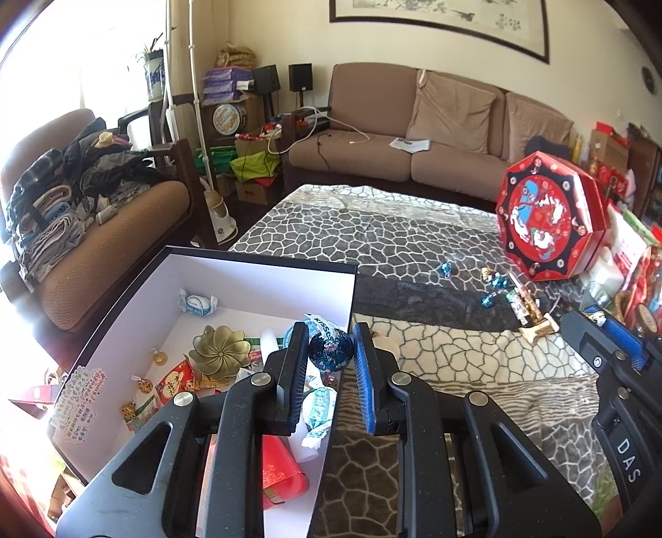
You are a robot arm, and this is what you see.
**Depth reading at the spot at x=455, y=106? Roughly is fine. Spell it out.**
One thousand one hundred eighty-two millimetres

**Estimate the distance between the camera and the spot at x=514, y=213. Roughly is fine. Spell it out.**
Four hundred fifty millimetres

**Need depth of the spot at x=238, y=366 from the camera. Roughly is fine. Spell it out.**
Two hundred ninety-six millimetres

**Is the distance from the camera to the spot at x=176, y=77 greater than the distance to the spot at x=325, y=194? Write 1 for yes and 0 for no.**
1

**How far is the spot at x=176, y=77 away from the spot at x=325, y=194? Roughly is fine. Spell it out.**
One thousand five hundred four millimetres

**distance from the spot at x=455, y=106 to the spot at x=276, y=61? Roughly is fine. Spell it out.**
One thousand three hundred sixty-five millimetres

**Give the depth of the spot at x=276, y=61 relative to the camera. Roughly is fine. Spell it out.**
One thousand four hundred eighty-one millimetres

